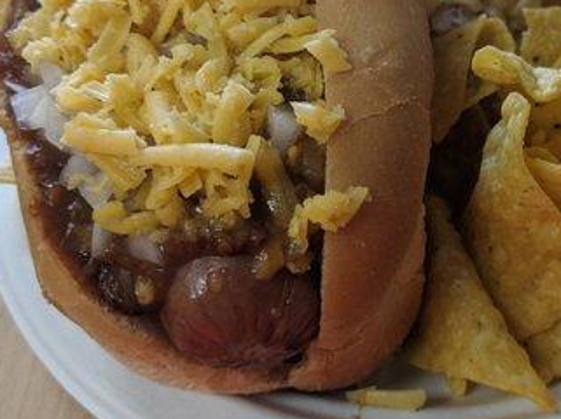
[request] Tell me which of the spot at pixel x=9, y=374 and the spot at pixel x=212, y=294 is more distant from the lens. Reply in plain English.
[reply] Ranking the spot at pixel x=9, y=374 and the spot at pixel x=212, y=294 by depth, the farther comes out as the spot at pixel x=9, y=374.
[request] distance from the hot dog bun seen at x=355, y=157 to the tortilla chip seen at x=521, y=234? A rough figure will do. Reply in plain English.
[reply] The tortilla chip seen at x=521, y=234 lies at a distance from the hot dog bun seen at x=355, y=157 of about 50 millimetres.
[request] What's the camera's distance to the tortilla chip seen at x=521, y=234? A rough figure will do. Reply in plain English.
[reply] From the viewpoint of this photo, the tortilla chip seen at x=521, y=234 is 316 millimetres away.
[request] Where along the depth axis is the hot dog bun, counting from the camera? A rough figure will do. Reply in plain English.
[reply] From the look of it, the hot dog bun is 286 millimetres from the camera.
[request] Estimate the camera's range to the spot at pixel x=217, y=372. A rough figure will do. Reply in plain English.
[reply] The spot at pixel x=217, y=372 sits 293 millimetres from the camera.
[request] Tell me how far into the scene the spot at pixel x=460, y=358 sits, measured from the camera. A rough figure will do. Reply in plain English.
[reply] From the lens, the spot at pixel x=460, y=358 is about 304 millimetres away.
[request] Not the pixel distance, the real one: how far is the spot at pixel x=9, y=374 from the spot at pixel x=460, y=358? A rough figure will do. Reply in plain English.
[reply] The segment joining the spot at pixel x=9, y=374 and the spot at pixel x=460, y=358 has a length of 109 millimetres.
